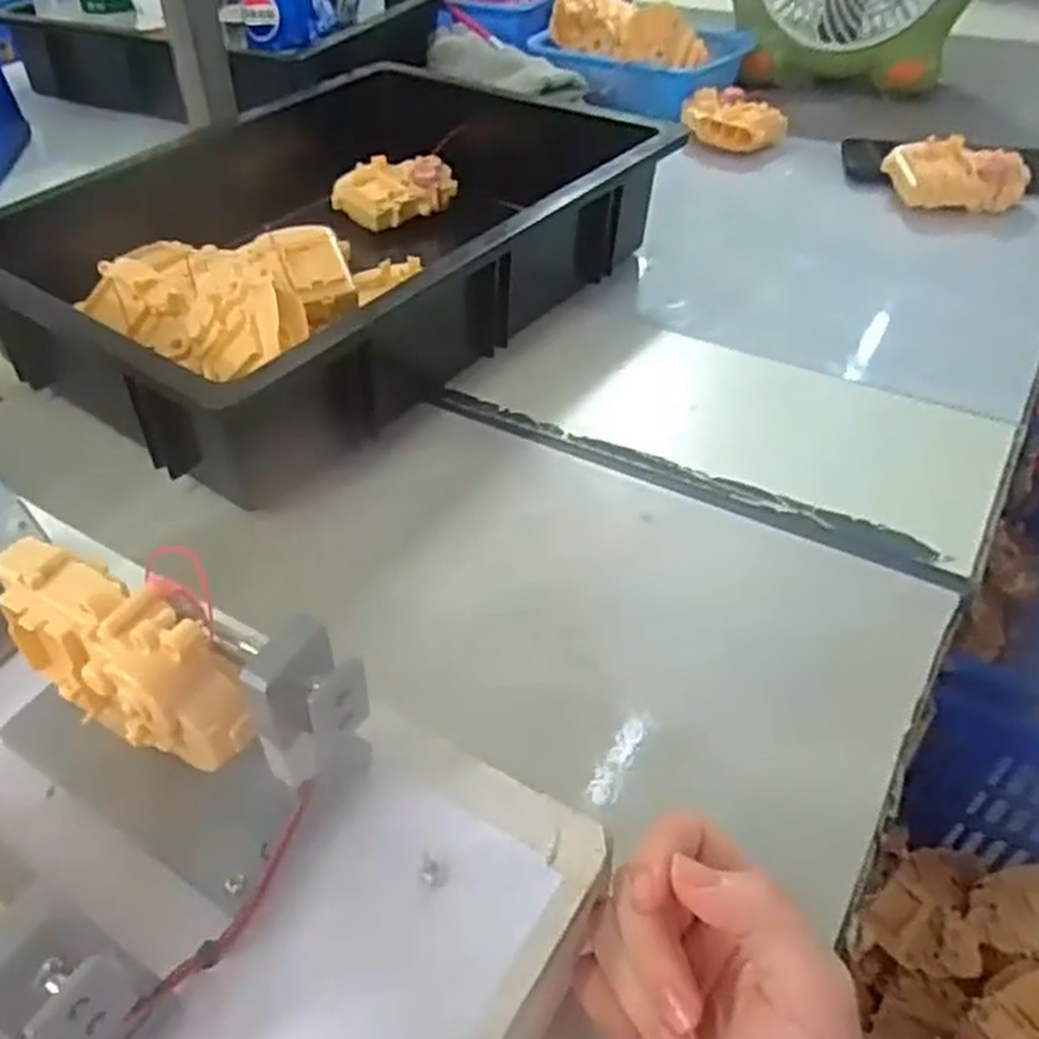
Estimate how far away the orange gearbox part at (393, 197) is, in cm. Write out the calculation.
Opposite edges: (334, 210), (450, 167)
Real size ≈ 10.5 cm
Size in the image = √((450 - 334)² + (210 - 167)²) = 124 px
Focal length ≈ 910 px
Depth = focal length × real size / size in the image = 910 × 10.5 / 124 = 77.1 cm
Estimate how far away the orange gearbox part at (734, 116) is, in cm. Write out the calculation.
Opposite edges: (686, 99), (777, 144)
Real size ≈ 9.7 cm
Size in the image = √((777 - 686)² + (144 - 99)²) = 102 px
Depth = focal length × real size / size in the image = 910 × 9.7 / 102 = 86.5 cm
